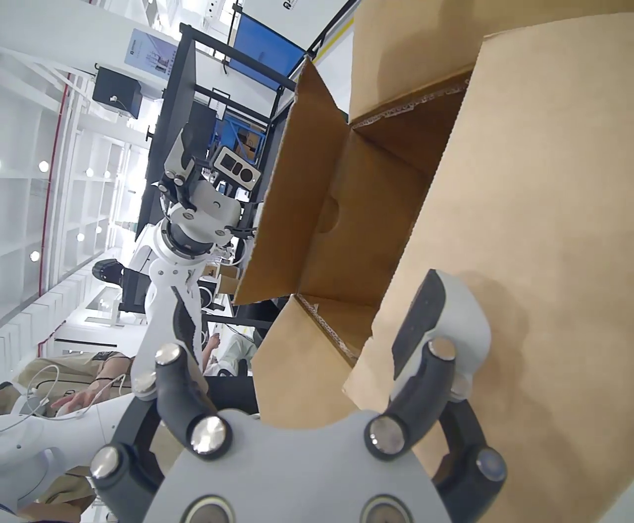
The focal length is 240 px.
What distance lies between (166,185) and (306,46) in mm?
2794

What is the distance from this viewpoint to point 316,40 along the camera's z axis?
2.065m

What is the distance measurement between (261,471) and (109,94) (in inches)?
164.83

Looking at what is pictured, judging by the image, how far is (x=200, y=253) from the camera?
1.027ft

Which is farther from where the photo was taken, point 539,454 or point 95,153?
point 95,153

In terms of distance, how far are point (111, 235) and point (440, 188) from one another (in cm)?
587.5

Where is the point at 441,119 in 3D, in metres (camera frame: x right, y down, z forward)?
(0.116, -0.130, 0.209)

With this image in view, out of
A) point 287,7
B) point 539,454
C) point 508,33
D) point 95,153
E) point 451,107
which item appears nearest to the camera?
point 539,454

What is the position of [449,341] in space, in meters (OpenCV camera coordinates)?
(0.041, 0.024, 0.072)

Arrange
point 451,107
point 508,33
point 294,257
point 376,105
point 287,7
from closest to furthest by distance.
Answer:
point 508,33
point 451,107
point 376,105
point 294,257
point 287,7

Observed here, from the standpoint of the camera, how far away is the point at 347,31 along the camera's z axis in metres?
1.725

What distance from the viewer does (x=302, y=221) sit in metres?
0.286

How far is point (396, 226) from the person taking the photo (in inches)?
14.27

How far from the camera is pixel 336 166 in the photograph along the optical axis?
0.288 m

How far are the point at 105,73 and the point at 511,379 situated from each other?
167.45 inches

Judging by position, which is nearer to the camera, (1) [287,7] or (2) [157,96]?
(1) [287,7]

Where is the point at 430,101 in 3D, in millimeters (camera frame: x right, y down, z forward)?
(97, -133, 190)

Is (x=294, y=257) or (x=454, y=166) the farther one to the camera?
(x=294, y=257)

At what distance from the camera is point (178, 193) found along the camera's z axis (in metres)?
0.230

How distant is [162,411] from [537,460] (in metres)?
0.142

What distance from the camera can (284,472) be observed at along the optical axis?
5.2cm

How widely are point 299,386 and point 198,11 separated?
541.6 centimetres

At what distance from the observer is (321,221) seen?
30.8 cm
